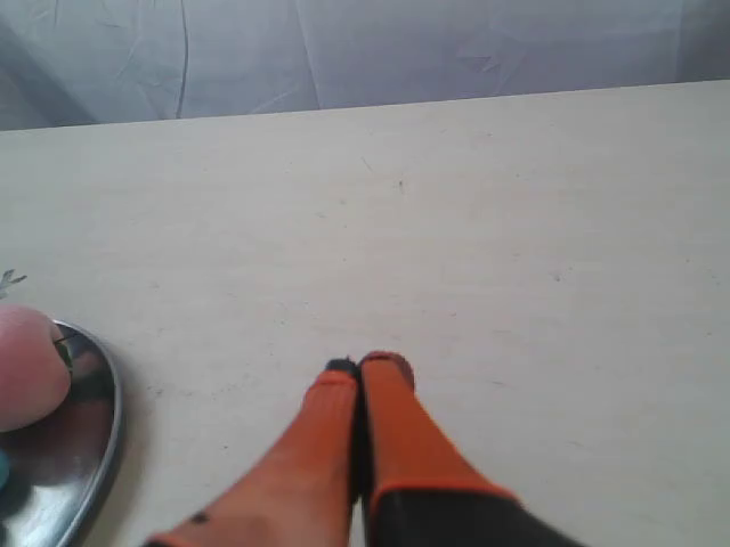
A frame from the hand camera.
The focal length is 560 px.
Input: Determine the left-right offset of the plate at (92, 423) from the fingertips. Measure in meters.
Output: Close to 0.171m to the left.
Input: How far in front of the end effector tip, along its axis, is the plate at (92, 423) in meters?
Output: 0.204m forward.
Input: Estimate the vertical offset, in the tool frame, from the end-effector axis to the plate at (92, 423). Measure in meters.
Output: You need 0.159m down.
